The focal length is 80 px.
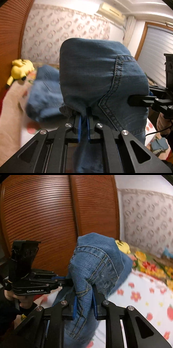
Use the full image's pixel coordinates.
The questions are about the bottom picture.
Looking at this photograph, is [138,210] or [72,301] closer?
[72,301]

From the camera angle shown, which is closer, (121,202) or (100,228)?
(100,228)

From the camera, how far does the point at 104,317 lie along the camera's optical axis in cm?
6.8

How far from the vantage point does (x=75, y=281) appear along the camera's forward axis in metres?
0.104

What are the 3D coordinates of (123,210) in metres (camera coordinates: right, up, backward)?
(0.920, 1.285, -1.666)

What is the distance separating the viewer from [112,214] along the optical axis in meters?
0.838

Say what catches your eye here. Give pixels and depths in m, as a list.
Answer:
- bed (152, 301): 0.272 m
- slatted wooden wardrobe (38, 214): 0.458 m

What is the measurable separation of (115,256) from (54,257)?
61.6 centimetres

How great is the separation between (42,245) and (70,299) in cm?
58.6

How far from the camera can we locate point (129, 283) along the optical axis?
1.270ft

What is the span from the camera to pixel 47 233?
556mm

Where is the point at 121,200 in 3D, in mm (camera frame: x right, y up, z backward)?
(865, 1527, -1538)

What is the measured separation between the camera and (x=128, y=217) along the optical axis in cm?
166.0

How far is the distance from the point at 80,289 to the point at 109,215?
0.931 m

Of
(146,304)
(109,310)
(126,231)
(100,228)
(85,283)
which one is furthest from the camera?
(126,231)

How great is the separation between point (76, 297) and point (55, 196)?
69.5 centimetres

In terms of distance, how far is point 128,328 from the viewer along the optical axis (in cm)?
5.1

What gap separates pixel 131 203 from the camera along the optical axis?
139.2 cm
